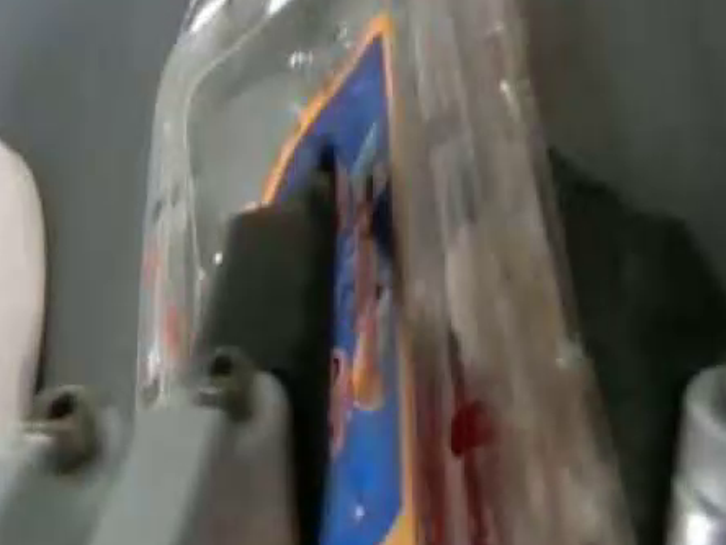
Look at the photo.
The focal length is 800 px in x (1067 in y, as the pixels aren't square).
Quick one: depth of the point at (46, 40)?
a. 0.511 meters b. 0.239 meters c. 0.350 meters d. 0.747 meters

c

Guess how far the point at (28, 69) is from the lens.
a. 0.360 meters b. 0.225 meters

a

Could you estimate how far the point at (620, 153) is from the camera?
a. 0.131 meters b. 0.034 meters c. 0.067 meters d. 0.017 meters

a

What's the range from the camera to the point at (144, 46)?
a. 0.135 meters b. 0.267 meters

b

